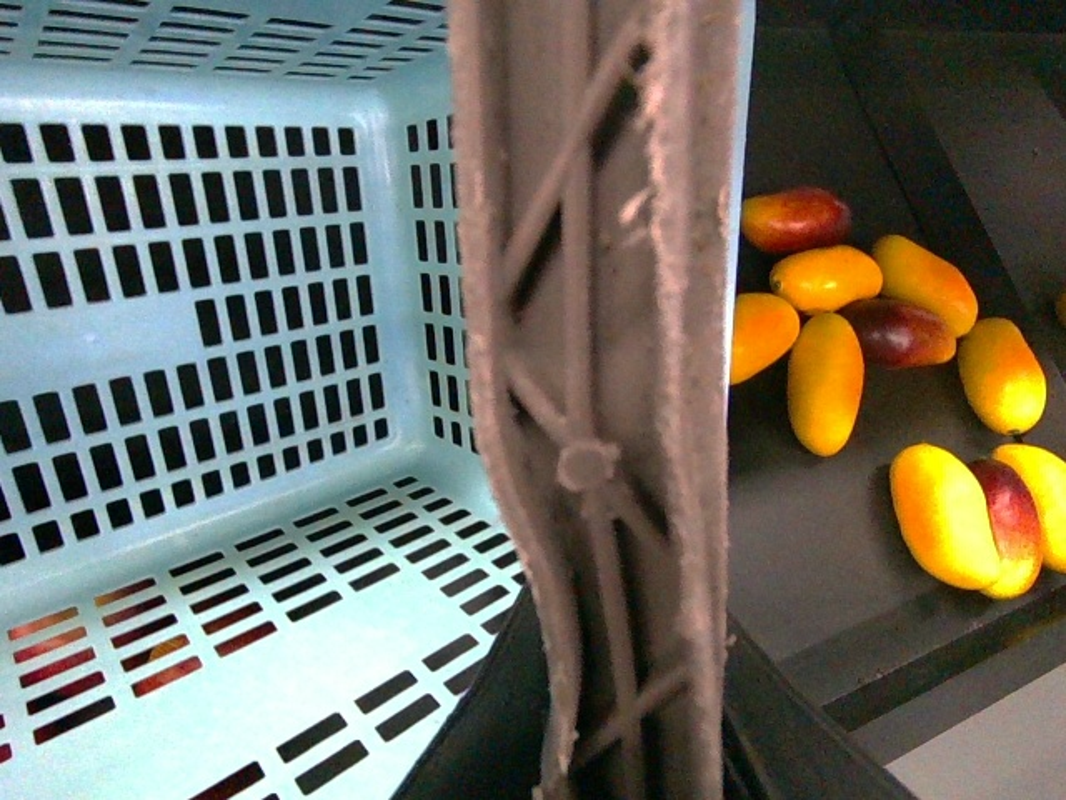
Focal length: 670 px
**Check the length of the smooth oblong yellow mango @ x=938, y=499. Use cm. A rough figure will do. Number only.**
12

